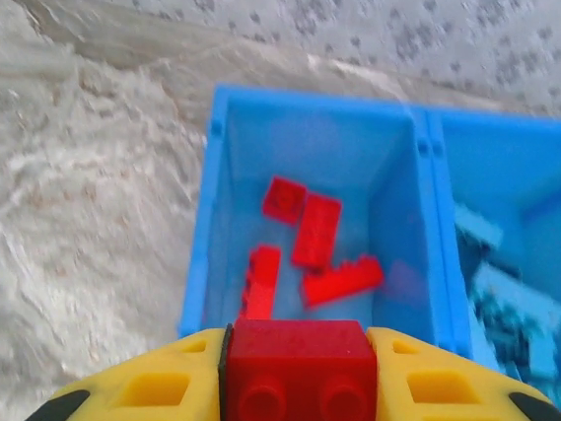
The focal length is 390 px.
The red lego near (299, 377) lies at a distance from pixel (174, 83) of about 15.3 inches.
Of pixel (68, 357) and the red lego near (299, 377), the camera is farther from pixel (68, 357).
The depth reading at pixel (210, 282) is 9.3 inches.
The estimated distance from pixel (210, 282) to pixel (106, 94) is 10.4 inches.
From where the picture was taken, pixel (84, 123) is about 14.9 inches away.
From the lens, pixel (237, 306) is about 12.5 inches away.
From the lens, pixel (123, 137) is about 14.8 inches away.
